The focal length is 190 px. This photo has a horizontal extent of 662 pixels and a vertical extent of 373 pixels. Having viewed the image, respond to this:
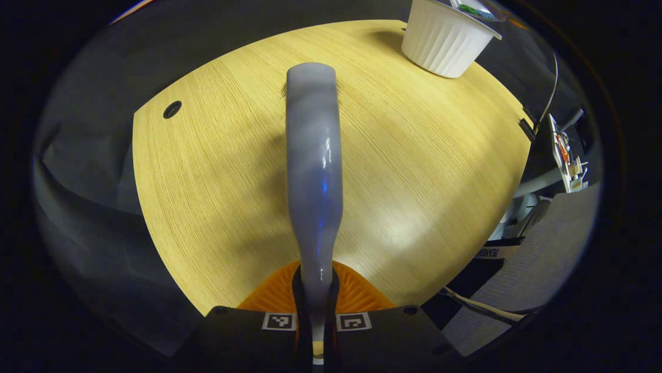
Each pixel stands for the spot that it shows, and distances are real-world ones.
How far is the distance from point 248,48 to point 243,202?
318mm

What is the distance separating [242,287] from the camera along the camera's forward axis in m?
0.155

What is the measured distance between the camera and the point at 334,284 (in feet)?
0.328

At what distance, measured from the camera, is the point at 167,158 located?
7.05 inches

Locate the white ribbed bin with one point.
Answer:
[444,42]

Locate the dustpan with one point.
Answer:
[468,4]

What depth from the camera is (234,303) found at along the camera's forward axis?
148 mm

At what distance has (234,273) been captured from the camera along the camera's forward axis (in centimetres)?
15.9

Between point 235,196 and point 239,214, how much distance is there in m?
0.021

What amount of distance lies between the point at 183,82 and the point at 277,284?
37.4cm

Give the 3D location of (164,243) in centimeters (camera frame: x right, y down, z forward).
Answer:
(-19.7, 8.1, 15.4)

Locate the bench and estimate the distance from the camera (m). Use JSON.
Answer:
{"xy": [221, 187], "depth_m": 0.179}

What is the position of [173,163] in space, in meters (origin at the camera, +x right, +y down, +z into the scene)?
(-0.197, -0.030, 0.178)

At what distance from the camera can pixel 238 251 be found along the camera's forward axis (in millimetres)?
165

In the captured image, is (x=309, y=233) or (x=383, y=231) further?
(x=383, y=231)

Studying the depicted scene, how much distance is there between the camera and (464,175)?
0.653ft

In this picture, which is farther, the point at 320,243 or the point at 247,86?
the point at 247,86

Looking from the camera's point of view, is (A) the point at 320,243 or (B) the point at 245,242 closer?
(A) the point at 320,243

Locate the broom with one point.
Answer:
[315, 163]

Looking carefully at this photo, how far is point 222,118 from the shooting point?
0.648 feet

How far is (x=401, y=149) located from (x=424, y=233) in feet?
0.349
